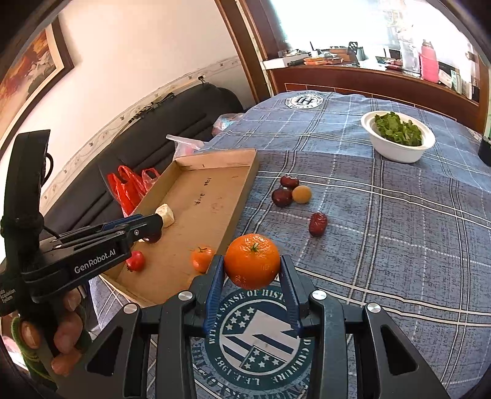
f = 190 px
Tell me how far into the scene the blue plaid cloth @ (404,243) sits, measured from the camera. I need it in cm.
About 16.6 cm from the camera.

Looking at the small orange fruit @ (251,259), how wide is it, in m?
Just about 0.033 m.

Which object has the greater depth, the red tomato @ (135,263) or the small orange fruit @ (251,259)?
Probably the red tomato.

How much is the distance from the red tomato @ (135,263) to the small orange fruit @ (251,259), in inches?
It comes to 9.1 in.

